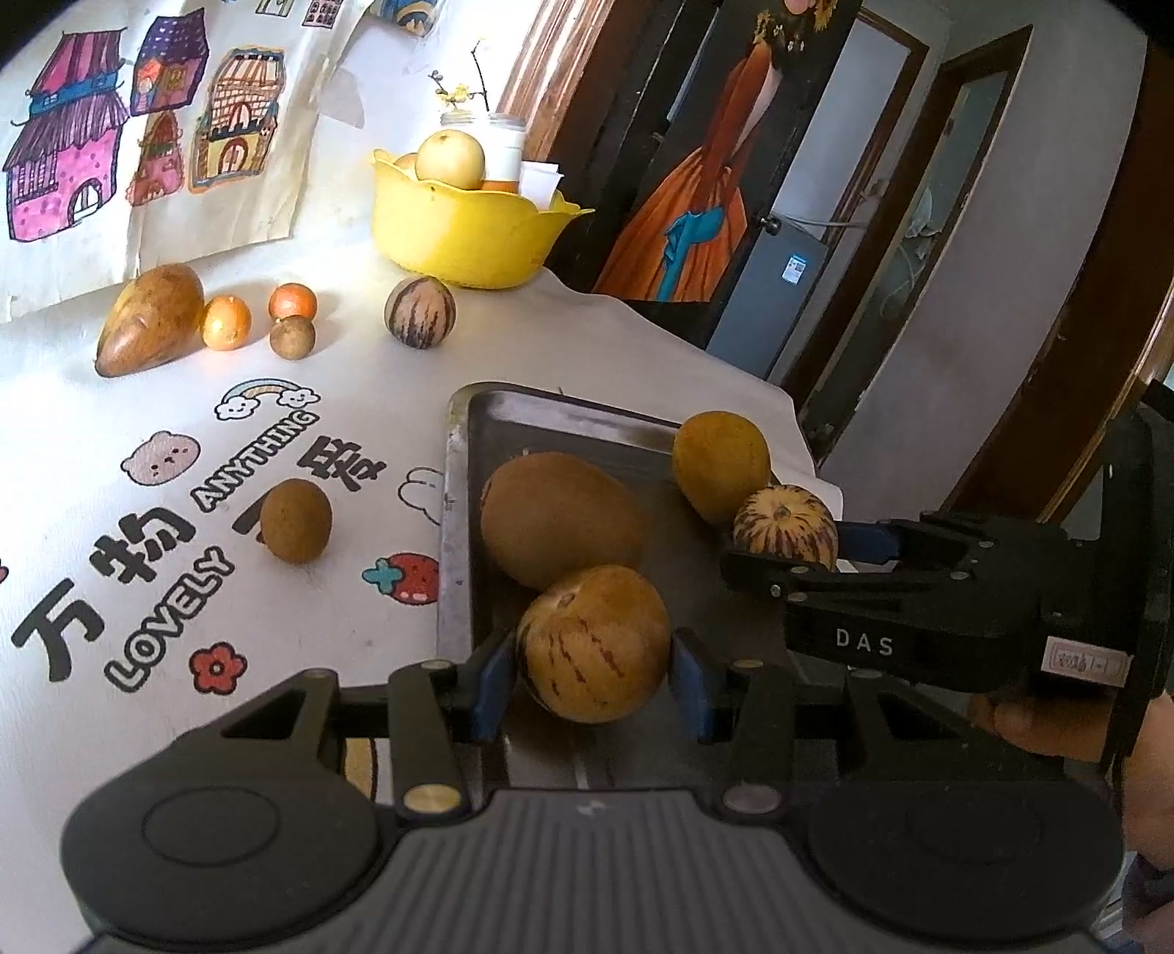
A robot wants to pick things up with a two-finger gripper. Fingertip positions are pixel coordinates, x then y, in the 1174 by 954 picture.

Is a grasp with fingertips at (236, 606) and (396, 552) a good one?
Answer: No

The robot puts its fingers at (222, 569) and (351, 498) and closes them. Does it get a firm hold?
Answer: Yes

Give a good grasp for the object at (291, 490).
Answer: [[233, 536], [360, 537]]

